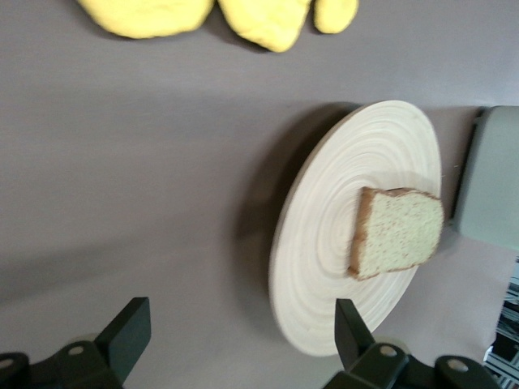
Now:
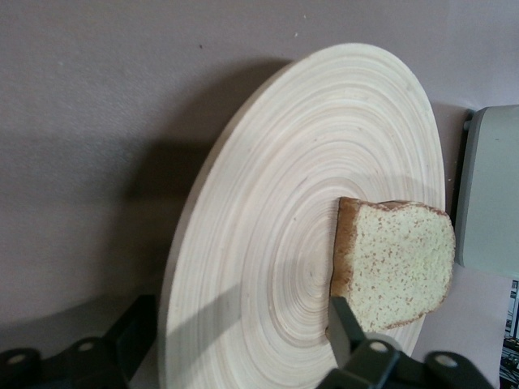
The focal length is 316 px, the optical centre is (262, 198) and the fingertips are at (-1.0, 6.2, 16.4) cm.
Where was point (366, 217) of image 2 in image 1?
[378, 201]
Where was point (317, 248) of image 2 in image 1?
[346, 218]
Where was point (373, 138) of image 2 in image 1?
[388, 148]
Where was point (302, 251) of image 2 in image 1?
[337, 220]
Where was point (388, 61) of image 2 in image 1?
[401, 105]
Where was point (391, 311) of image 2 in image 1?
[391, 261]
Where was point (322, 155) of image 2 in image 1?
[353, 162]
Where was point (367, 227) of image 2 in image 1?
[379, 207]
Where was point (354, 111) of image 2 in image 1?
[376, 135]
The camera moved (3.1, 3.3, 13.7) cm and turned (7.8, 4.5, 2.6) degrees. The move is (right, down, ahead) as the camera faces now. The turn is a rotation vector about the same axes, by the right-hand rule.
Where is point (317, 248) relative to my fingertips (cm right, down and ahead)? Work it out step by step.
Match in image 1: (346, 218)
Lens distortion: small
Without the rotation = (346, 218) rotated by (-7.8, -4.5, -2.6) degrees = (323, 258)
Parallax in y = 258 - 248 = 10 px
Pixels from centre = 258 - 198 = 60 px
Depth = (focal length * move down - pixels from centre * move ahead) / parallax = (316 * 3.3 - 60 * 13.7) / 10 = (1042.8 - 822) / 10 = 220.8 / 10 = 22.1 cm
Right of the camera = (x - centre x) * depth / focal length = (317 - 262) * 22.1 / 316 = 3.8 cm
Down from the camera = (y - centre y) * depth / focal length = (248 - 198) * 22.1 / 316 = 3.5 cm
From the fingertips = (right, down, depth) - fingertips = (3.8, 3.5, 22.1) - (-1.0, 6.2, 16.4) = (4.8, -2.7, 5.7) cm
Would closing now pinch that exact spot? no
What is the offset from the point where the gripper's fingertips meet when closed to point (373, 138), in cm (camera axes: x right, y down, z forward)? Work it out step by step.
Match in image 1: (388, 148)
Lens distortion: small
Without the rotation = (388, 148) rotated by (-7.8, -4.5, -2.6) degrees = (357, 187)
Parallax in y = 187 - 138 = 49 px
Pixels from centre = 187 - 198 = -11 px
Depth = (focal length * move down - pixels from centre * move ahead) / parallax = (316 * 3.3 - (-11) * 13.7) / 49 = (1042.8 - (-150.7)) / 49 = 1193.5 / 49 = 24.4 cm
Right of the camera = (x - centre x) * depth / focal length = (373 - 262) * 24.4 / 316 = 8.6 cm
Down from the camera = (y - centre y) * depth / focal length = (138 - 198) * 24.4 / 316 = -4.6 cm
From the fingertips = (right, down, depth) - fingertips = (8.6, -4.6, 24.4) - (-1.0, 6.2, 16.4) = (9.6, -10.8, 8.0) cm
Would closing now pinch that exact spot? no
